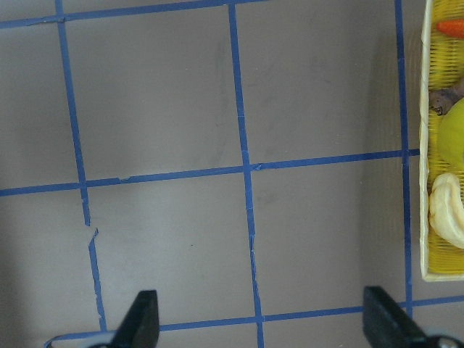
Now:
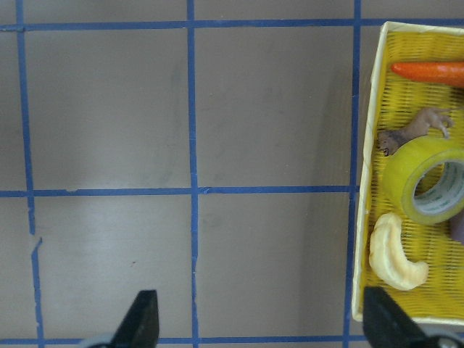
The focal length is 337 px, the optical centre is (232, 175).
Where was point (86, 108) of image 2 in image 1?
[133, 94]
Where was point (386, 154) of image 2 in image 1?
[439, 113]
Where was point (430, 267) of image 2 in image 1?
out of view
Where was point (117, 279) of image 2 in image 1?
[175, 264]
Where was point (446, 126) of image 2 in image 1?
out of view
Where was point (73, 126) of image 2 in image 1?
[121, 113]
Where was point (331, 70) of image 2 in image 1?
[375, 35]
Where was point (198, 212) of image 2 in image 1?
[252, 190]
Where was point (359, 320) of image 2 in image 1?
[429, 280]
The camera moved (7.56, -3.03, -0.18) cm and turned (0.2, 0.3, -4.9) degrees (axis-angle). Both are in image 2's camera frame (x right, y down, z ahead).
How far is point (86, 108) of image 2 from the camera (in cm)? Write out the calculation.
Same point in image 1: (133, 94)
Lens distortion: small
With the camera's turn undone = (133, 94) rotated by (-0.2, -0.3, 4.9) degrees = (138, 87)
Parallax in x = 138 - 86 = 52 px
Pixels from centre = 138 - 232 = -94 px
Depth = (focal length * move right - pixels from centre * move ahead) / parallax = (337 * 7.56 - (-94) * (-0.18)) / 52 = (2547.72 - 16.92) / 52 = 2530.8 / 52 = 48.7 cm
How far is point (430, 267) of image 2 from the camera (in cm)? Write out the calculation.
Same point in image 1: out of view, so can't triangulate
Depth ~ 51.0 cm
